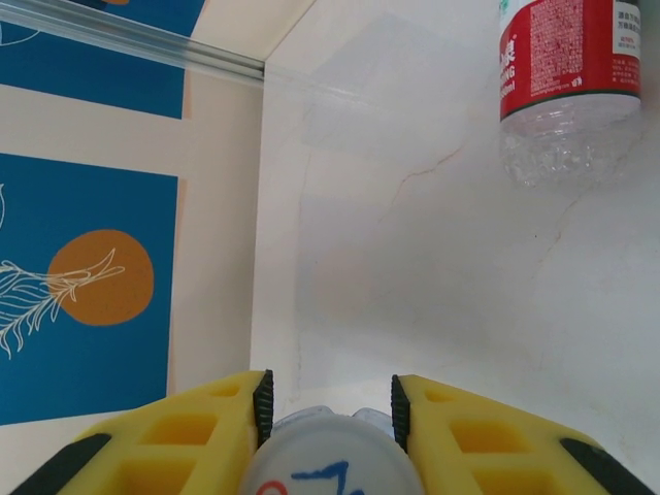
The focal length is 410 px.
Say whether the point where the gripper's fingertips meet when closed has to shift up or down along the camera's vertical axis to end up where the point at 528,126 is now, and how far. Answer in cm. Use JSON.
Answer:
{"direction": "up", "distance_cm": 9.6}

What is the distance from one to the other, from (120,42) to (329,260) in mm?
555

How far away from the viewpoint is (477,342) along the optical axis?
0.291 meters

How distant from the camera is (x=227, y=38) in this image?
721 mm

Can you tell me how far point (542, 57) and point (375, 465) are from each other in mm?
208

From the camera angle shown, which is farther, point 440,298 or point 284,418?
point 284,418

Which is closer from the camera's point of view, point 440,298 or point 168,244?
point 440,298

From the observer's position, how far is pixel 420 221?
352 mm

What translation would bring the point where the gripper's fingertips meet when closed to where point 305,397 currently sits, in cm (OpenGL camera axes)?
(-3.0, -15.9, -42.5)

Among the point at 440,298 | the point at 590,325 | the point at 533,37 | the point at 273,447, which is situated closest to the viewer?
the point at 273,447

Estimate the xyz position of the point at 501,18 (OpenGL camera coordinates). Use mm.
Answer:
(99, 131, -229)

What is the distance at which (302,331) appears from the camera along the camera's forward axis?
540 millimetres

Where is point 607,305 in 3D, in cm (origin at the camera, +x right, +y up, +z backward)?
(15.2, -3.2, -21.7)

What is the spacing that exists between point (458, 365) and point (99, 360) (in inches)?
23.72

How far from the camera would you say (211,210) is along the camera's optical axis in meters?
0.765

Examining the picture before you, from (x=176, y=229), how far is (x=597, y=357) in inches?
26.39

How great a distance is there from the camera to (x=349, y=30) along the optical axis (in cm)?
48.1

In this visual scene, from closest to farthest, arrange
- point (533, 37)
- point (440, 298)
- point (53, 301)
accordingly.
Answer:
point (533, 37) < point (440, 298) < point (53, 301)

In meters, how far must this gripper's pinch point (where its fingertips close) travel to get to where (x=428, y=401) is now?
0.026

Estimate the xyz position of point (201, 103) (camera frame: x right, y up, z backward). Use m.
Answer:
(-0.240, 0.273, -0.765)

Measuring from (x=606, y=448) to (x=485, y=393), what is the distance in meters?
0.079

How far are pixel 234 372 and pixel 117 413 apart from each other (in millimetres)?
205

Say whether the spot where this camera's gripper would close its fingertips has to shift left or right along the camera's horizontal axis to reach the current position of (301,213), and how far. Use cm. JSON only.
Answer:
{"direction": "left", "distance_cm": 3.8}

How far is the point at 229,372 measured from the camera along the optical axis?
767mm

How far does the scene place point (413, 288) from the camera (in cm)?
35.4

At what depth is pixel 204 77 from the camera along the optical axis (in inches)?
30.34

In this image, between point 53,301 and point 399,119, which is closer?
point 399,119
